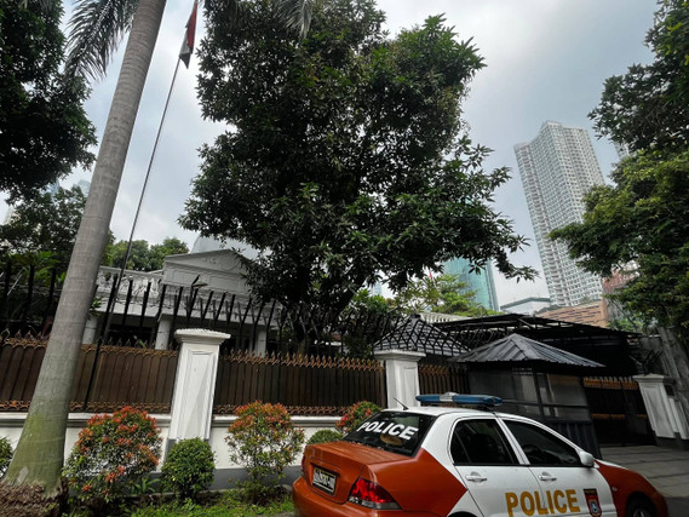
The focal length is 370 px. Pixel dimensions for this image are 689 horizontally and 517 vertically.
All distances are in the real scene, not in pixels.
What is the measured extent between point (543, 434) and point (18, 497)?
20.3ft

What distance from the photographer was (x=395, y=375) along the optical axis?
8.27 meters

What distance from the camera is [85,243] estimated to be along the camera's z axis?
16.4 feet

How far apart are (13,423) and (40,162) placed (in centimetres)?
1305

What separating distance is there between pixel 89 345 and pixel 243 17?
7842 mm

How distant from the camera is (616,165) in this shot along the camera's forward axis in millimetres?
18273

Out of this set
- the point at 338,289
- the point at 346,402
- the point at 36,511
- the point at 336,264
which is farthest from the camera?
the point at 338,289

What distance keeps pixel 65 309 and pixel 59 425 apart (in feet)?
4.75

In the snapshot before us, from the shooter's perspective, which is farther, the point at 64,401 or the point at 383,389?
the point at 383,389

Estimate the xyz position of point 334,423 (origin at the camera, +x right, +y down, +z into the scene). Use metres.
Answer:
(-0.21, 3.41, 7.59)

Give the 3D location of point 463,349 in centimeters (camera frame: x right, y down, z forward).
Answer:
(361, 278, 1137)

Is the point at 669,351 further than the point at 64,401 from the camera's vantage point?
Yes

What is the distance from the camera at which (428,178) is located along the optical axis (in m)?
12.4

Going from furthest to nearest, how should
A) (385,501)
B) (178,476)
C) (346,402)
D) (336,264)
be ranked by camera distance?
(336,264) > (346,402) > (178,476) > (385,501)

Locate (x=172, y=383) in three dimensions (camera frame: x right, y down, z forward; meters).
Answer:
(-3.04, 2.19, 6.36)

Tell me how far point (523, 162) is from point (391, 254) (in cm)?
4440

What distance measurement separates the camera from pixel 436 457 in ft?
12.0

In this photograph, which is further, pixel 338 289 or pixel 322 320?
pixel 338 289

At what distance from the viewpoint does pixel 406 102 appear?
11.9m

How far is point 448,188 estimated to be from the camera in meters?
11.8

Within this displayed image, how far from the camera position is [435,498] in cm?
341

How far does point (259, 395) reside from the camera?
7141 millimetres

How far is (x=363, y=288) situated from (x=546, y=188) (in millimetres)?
36896
